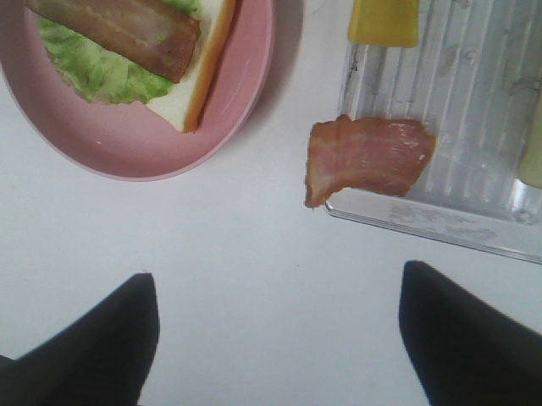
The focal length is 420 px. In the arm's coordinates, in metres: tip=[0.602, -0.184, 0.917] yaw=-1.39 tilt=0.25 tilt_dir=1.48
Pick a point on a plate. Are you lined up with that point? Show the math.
Plate: at (123, 141)
Where the gripper would land: (310, 200)
Offset right in the picture ≈ -0.152 m
Offset up in the picture ≈ 0.003 m
Picture right, in the arm's axes = (cos(yaw), sin(yaw)) = (cos(-1.39), sin(-1.39)) = (0.180, -0.984)
Picture up, in the arm's axes = (-sin(yaw), cos(yaw)) = (0.984, 0.180)
Move = offset right × picture right + offset up × picture up = -0.152 × (0.180, -0.984) + 0.003 × (0.984, 0.180) = (-0.024, 0.150) m
New position = tip + move = (0.602, -0.184) + (-0.024, 0.150) = (0.578, -0.034) m
Length of the move = √((-0.024)² + 0.150²) = 0.152 m
Lined up (within 0.02 m)? 0.152 ≥ 0.02, so no
